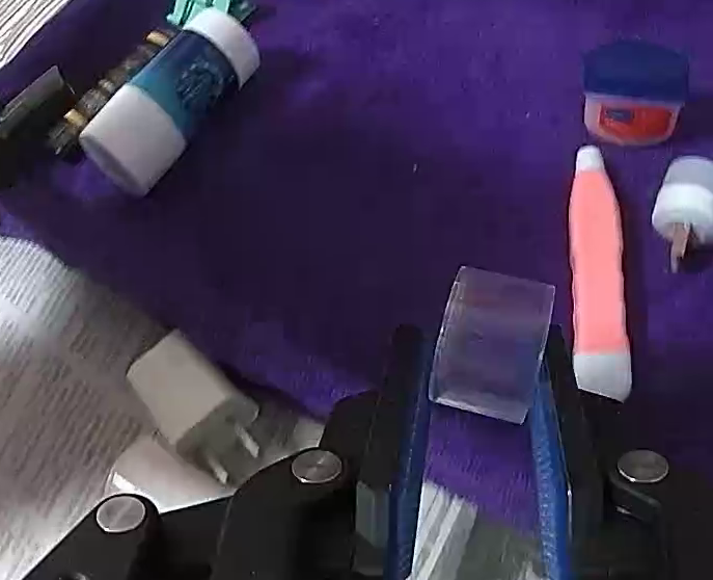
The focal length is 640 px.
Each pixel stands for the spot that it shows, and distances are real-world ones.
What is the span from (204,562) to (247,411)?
0.108 m

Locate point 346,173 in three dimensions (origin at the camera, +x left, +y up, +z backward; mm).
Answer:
(4, 42, -230)

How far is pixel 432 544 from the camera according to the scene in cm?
17.1

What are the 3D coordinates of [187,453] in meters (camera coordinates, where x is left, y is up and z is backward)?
(0.050, -0.049, -0.179)

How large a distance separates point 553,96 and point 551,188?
44 mm

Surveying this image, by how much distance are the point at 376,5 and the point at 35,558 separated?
26.9 cm

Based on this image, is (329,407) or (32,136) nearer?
(329,407)

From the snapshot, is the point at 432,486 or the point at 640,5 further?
the point at 640,5

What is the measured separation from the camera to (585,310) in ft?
0.576

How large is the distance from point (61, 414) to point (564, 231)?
0.190 metres

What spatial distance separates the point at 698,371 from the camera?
16.8 centimetres

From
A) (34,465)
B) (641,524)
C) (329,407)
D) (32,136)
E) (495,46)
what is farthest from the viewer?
(495,46)

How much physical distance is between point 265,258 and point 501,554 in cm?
12.3

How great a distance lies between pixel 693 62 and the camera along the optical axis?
21.4 centimetres

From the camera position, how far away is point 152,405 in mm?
182

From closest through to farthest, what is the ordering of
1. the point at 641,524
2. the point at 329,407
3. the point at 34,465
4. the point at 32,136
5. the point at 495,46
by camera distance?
the point at 641,524
the point at 329,407
the point at 32,136
the point at 34,465
the point at 495,46

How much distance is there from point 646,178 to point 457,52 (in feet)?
0.316

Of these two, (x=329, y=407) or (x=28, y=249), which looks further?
(x=28, y=249)

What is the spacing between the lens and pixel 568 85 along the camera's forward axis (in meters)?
0.227

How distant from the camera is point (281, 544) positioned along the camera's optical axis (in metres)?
0.069

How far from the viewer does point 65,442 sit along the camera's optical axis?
209mm

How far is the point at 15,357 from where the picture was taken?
23.0 centimetres

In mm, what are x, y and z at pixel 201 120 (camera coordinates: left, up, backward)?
(63, 64, -241)
